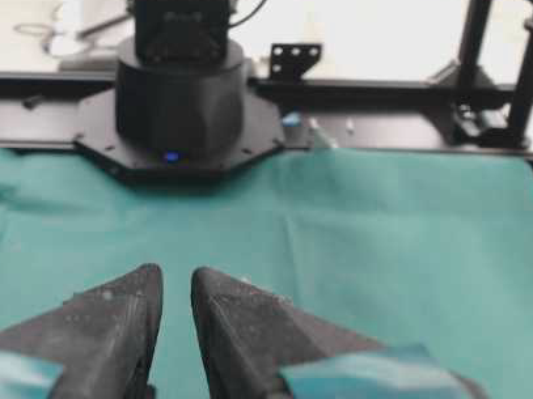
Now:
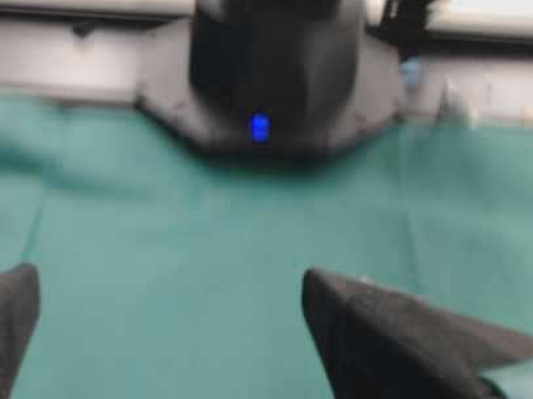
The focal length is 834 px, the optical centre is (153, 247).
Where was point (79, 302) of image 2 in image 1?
[36, 287]
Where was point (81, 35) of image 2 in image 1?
[30, 107]
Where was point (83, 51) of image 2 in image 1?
[31, 117]
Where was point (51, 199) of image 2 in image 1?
[11, 219]
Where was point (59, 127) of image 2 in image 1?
[15, 168]
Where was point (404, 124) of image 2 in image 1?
[285, 157]
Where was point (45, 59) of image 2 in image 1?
[0, 123]
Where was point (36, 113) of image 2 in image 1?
out of view
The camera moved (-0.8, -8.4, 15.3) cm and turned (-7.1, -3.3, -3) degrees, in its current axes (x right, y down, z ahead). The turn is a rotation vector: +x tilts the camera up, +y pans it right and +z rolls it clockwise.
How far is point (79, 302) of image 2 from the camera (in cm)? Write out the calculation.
Match in image 1: (36, 287)
Lens distortion: small
Without the rotation = (36, 287) rotated by (7.1, 3.3, 3) degrees = (85, 179)
Disparity in y = 179 - 302 = -123 px
Pixels from centre = 179 - 247 = -68 px
Depth = (focal length * move down - pixels from centre * move ahead) / disparity = (834 * (-8.4) - (-68) * 15.3) / (-123) = (-7005.6 - (-1040.4)) / (-123) = -5965.2 / (-123) = 48.5 cm
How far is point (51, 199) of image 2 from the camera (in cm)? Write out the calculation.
Match in image 1: (11, 219)
Lens distortion: small
Without the rotation = (11, 219) rotated by (7.1, 3.3, 3) degrees = (63, 109)
Disparity in y = 109 - 199 = -90 px
Pixels from centre = 109 - 247 = -138 px
Depth = (focal length * move down - pixels from centre * move ahead) / disparity = (834 * (-8.4) - (-138) * 15.3) / (-90) = (-7005.6 - (-2111.4)) / (-90) = -4894.2 / (-90) = 54.4 cm
